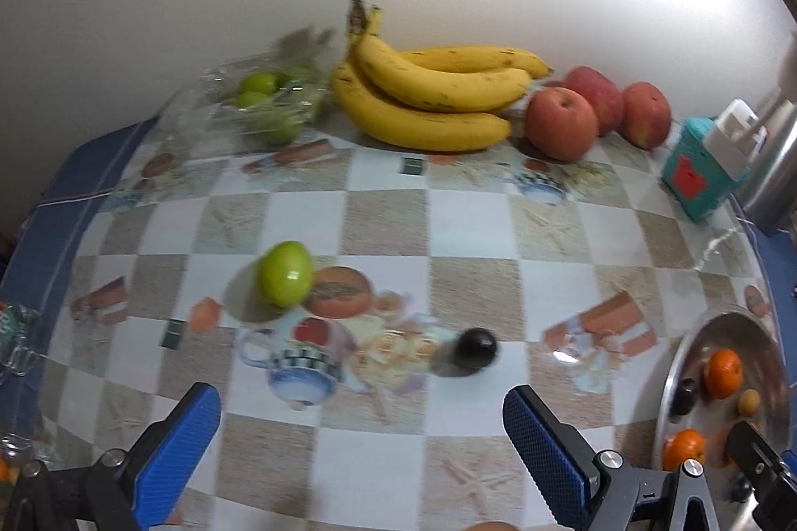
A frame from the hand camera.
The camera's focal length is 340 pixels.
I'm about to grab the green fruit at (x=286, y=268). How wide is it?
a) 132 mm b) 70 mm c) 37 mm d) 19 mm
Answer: c
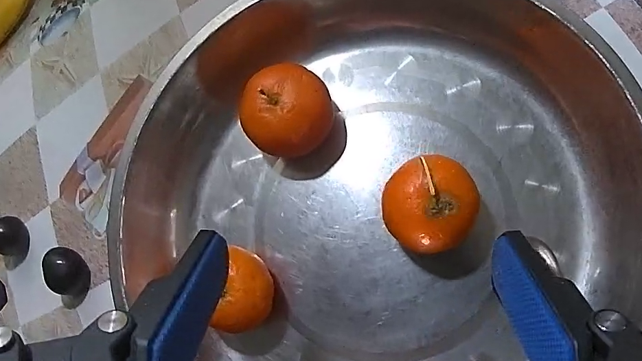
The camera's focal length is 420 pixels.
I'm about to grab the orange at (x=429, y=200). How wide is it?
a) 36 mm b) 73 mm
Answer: a
